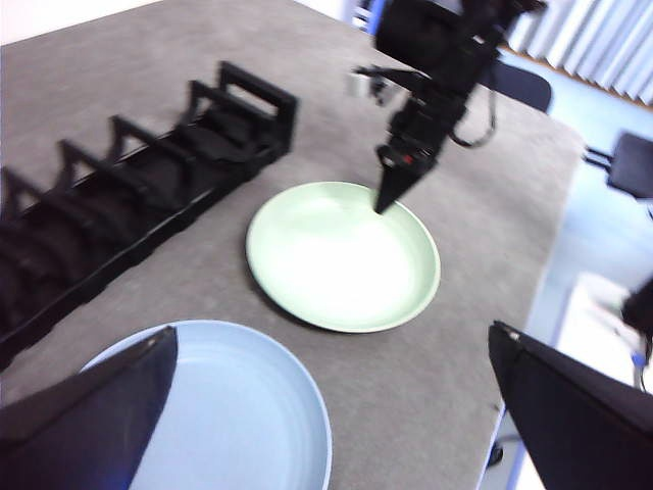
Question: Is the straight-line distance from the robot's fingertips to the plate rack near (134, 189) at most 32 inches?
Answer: Yes

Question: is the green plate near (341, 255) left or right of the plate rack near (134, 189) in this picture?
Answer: Right

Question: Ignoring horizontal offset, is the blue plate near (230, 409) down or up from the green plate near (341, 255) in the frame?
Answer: Down

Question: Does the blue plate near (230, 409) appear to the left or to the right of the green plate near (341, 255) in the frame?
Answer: Left

